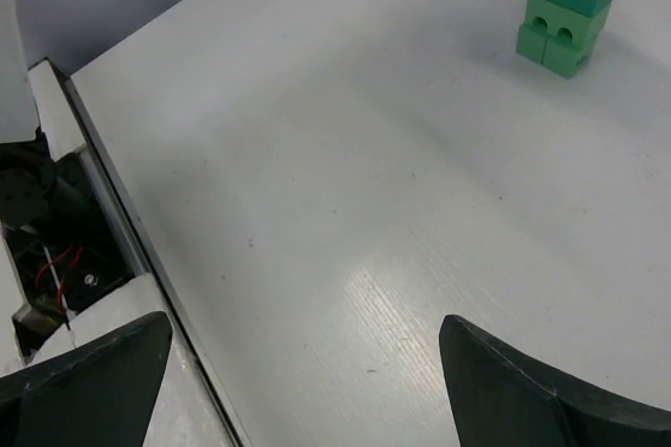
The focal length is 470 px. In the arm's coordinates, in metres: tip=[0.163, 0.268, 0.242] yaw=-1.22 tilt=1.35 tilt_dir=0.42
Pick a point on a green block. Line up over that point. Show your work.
Green block: at (559, 22)
Spot straight below the gripper: (396, 426)
Error right in the picture ≈ 0.166 m
Error up in the picture ≈ 0.310 m
Picture right, in the arm's axes = (cos(yaw), sin(yaw)) = (cos(-1.22), sin(-1.22)) = (0.344, -0.939)
Picture up, in the arm's axes = (-sin(yaw), cos(yaw)) = (0.939, 0.344)
Move = error right × picture right + error up × picture up = 0.166 × (0.344, -0.939) + 0.310 × (0.939, 0.344) = (0.348, -0.049) m
New position = tip + move = (0.163, 0.268) + (0.348, -0.049) = (0.511, 0.219) m
Length of the move = √(0.348² + (-0.049)²) = 0.351 m
Already lined up (within 0.02 m)? 0.351 ≥ 0.02, so no
